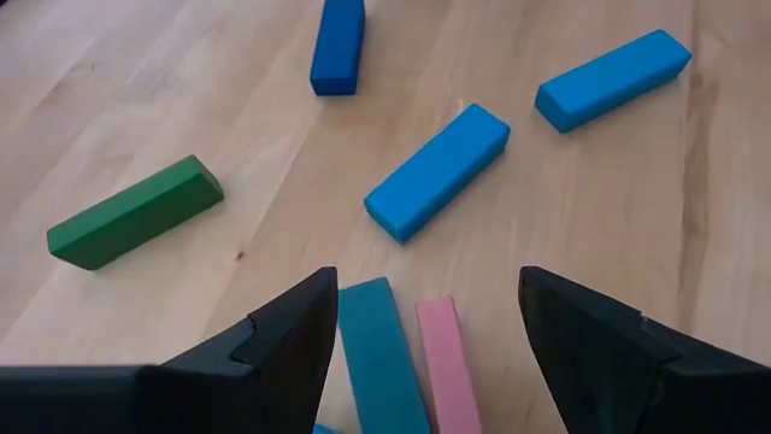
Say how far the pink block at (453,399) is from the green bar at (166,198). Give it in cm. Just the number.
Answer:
15.5
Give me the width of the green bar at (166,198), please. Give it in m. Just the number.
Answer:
0.026
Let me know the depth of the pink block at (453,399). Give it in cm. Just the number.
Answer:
13.0
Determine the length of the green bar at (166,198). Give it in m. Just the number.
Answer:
0.076
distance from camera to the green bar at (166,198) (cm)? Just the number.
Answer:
18.4
